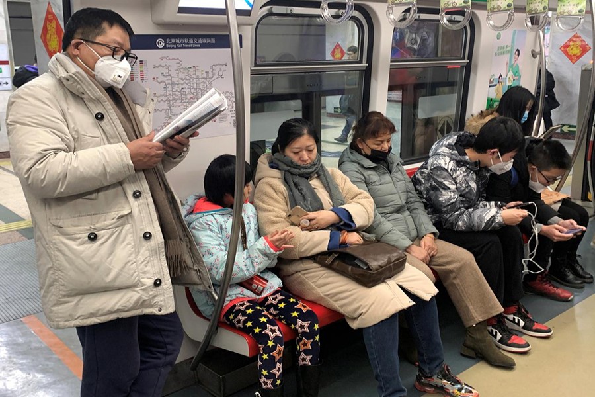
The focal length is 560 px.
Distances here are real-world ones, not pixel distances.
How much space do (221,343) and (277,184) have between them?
2.76 feet

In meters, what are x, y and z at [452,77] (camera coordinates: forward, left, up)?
(4.96, -1.38, 1.08)

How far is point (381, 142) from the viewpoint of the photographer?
10.9 ft

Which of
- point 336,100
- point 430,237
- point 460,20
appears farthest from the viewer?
point 460,20

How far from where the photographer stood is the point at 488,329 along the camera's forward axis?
331 cm

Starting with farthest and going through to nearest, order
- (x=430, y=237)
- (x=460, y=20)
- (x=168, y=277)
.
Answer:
1. (x=460, y=20)
2. (x=430, y=237)
3. (x=168, y=277)

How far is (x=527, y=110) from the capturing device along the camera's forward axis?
13.7 ft

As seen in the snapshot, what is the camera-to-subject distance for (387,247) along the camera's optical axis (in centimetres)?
278

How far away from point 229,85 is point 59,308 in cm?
156

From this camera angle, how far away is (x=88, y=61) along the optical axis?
1856 millimetres

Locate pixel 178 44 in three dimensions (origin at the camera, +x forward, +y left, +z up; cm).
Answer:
(272, 58, 75)

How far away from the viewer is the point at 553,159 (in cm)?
368

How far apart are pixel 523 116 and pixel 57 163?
3.54 meters

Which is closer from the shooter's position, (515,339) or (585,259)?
(515,339)

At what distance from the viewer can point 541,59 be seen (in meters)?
5.07

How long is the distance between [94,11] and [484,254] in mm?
2440

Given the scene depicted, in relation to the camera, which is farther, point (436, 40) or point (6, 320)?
point (436, 40)

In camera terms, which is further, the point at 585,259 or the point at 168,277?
the point at 585,259

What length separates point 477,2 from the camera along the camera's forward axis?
434 cm

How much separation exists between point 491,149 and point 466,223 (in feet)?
1.51

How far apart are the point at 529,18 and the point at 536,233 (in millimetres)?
1716

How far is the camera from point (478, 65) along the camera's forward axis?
16.1 ft

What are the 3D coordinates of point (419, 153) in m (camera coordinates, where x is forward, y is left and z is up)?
(4.93, -1.08, 0.40)
